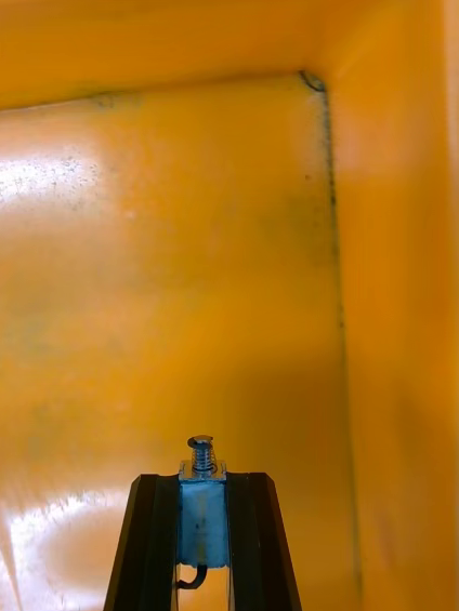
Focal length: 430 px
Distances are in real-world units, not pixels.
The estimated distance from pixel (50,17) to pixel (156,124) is 0.057 m.
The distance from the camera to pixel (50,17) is 0.093 m.
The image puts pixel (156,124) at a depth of 0.148 m.
